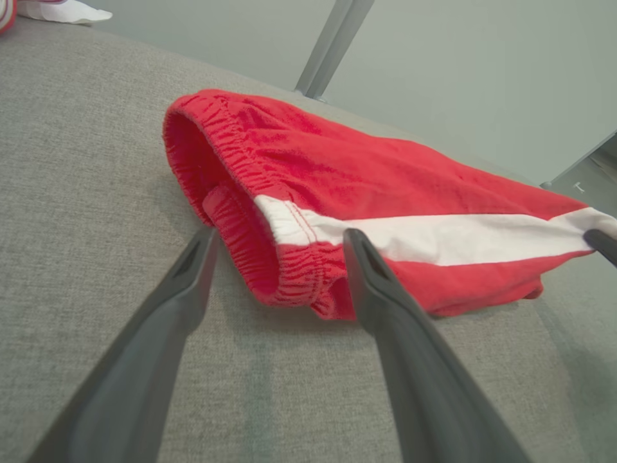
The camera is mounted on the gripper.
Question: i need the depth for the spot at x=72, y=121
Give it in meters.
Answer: The camera is 0.170 m from the spot at x=72, y=121.

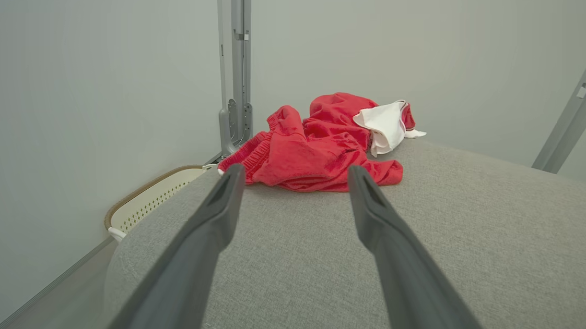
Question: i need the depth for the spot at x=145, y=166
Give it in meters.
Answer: The camera is 0.648 m from the spot at x=145, y=166.

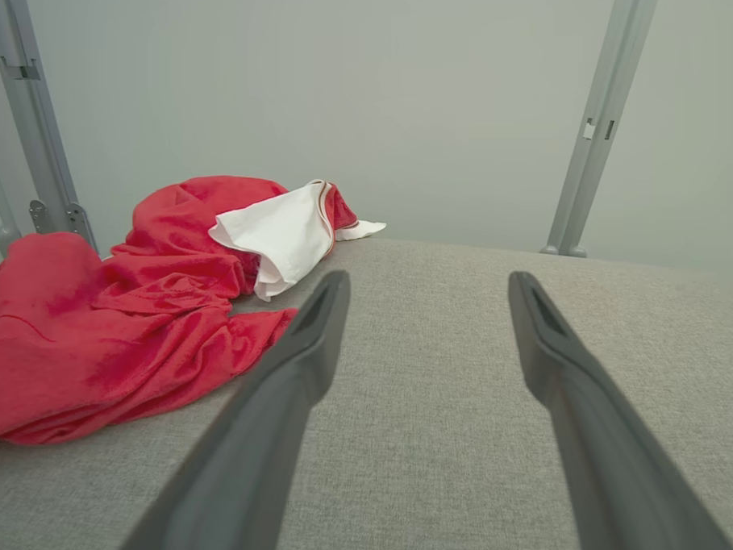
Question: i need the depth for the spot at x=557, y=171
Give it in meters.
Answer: The camera is 0.711 m from the spot at x=557, y=171.

